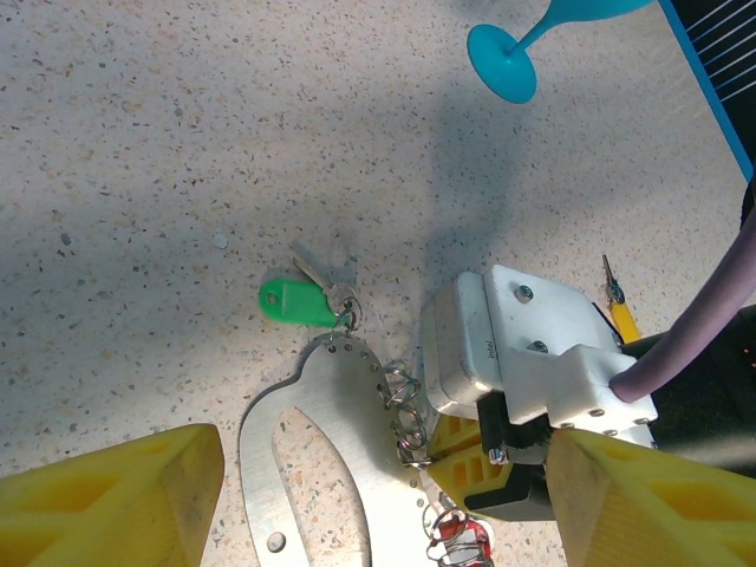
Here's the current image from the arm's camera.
<question>Going sideways from the right border of the picture to the red key at [463, 541], would the path cross the yellow-orange key at [619, 310]'s horizontal position?</question>
<answer>yes</answer>
<question>In 'from the camera, the red key at [463, 541] is on the ___ of the small silver key at [333, 293]', which option is correct, right or left?</question>
<answer>right</answer>
<question>To list the small silver key at [333, 293] after the yellow-orange key at [619, 310] when naming things across the image from one edge to the other, which edge, left or right, do you begin at?</question>
<answer>right</answer>
<question>With a dark bar growing down from the image's top, would the yellow-orange key at [619, 310] stay uncovered longer than the red key at [463, 541]?</question>
<answer>no</answer>
<question>Subtracting the camera distance of the yellow-orange key at [619, 310] from that of the small silver key at [333, 293], is the result positive or negative?</question>
<answer>negative</answer>
